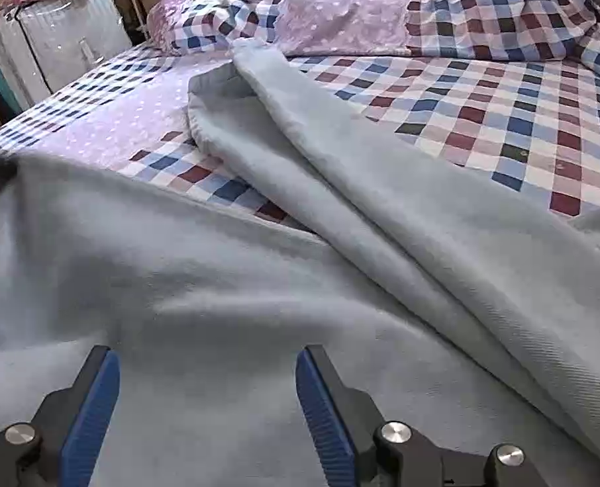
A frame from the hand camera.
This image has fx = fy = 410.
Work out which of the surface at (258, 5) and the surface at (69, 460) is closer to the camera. the surface at (69, 460)
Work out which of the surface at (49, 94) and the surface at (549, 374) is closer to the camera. the surface at (549, 374)
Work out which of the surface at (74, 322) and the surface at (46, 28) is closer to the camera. the surface at (74, 322)
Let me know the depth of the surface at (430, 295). Somewhere near 191 mm.
